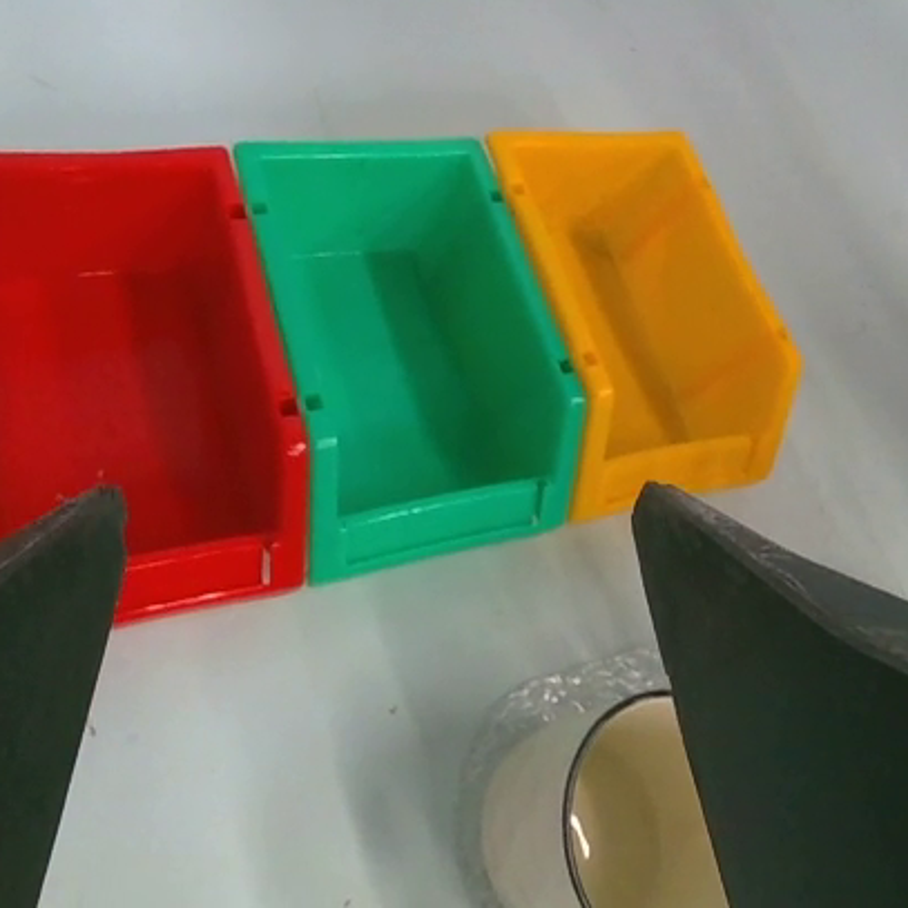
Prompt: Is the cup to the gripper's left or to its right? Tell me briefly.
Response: Right.

